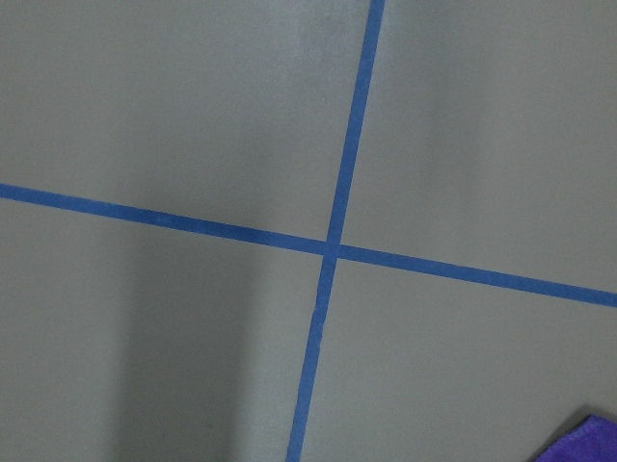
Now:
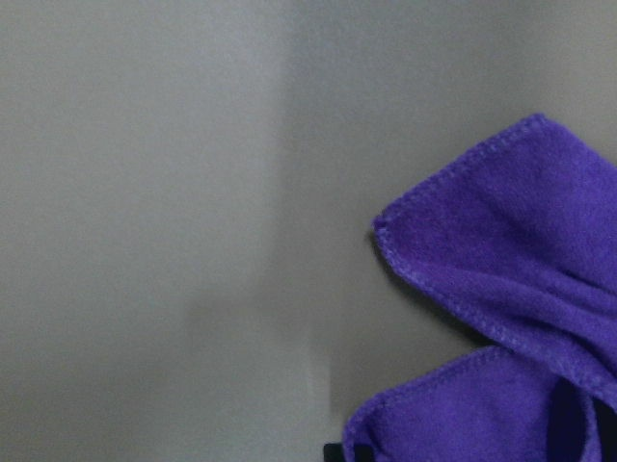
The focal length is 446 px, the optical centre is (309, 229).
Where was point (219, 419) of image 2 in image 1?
out of view
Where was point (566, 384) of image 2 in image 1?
out of view
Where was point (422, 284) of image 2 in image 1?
out of view
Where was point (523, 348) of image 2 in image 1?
out of view
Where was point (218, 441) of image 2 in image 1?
out of view
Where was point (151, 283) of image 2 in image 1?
out of view
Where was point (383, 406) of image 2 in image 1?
out of view
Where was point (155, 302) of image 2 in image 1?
out of view
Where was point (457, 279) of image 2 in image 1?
out of view
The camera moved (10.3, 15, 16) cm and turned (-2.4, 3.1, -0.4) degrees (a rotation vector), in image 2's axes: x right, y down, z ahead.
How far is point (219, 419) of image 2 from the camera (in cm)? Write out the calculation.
In image 1: out of view, so can't triangulate
Estimated depth ≈ 17.8 cm
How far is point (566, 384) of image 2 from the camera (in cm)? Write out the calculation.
In image 1: out of view, so can't triangulate
Estimated depth ≈ 17.6 cm
